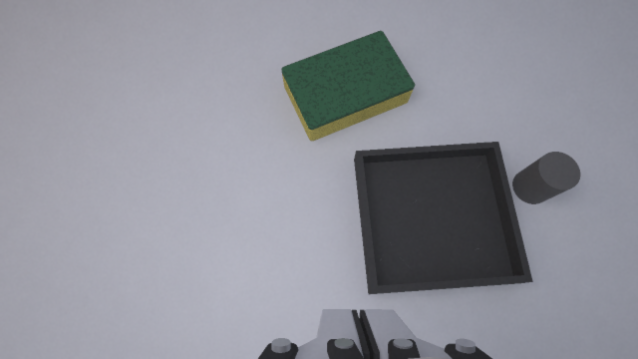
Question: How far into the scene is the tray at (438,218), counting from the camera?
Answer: 30.6 cm

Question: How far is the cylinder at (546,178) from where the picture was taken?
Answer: 27.7 cm

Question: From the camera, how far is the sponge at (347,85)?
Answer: 31.7 cm

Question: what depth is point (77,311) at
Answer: 28.7 cm

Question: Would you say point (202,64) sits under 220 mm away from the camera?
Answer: No

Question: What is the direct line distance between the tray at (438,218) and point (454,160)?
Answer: 5.5 cm

